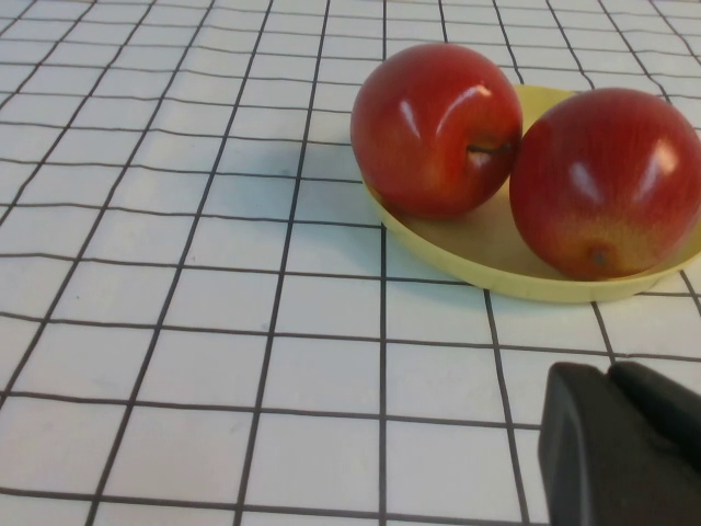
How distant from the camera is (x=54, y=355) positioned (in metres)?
0.280

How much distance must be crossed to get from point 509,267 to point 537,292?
31 millimetres

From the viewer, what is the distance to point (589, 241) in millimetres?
280

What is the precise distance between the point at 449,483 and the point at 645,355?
110mm

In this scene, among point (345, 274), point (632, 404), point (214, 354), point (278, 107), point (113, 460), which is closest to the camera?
point (632, 404)

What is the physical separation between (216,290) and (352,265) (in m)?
0.067

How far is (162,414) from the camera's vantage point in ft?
0.848

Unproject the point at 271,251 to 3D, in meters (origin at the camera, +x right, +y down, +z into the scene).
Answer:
(-0.038, -0.010, 0.333)

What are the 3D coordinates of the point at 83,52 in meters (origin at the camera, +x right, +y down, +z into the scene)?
(-0.197, -0.166, 0.502)

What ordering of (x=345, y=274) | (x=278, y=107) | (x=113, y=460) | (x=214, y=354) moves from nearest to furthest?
(x=113, y=460)
(x=214, y=354)
(x=345, y=274)
(x=278, y=107)

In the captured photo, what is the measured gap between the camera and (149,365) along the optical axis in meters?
0.277

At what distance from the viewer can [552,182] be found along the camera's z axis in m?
0.282

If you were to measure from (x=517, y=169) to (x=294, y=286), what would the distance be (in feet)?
0.384

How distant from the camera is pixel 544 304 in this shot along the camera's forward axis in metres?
0.306

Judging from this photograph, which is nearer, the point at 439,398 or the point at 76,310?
the point at 439,398

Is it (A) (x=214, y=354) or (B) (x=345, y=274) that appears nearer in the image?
(A) (x=214, y=354)

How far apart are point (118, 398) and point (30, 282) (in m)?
0.088

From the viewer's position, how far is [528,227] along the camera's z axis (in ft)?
0.988

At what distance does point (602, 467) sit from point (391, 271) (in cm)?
24.5

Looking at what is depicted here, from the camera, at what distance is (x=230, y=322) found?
0.296 meters

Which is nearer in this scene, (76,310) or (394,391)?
(394,391)

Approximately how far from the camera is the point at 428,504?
0.760ft

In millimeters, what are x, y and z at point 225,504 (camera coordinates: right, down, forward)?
(-42, 81, 231)
